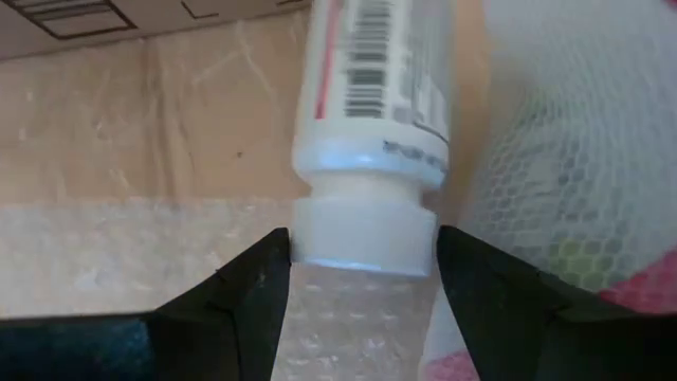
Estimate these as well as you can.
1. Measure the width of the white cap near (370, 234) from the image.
19 mm.
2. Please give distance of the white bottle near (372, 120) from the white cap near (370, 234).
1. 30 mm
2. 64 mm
1
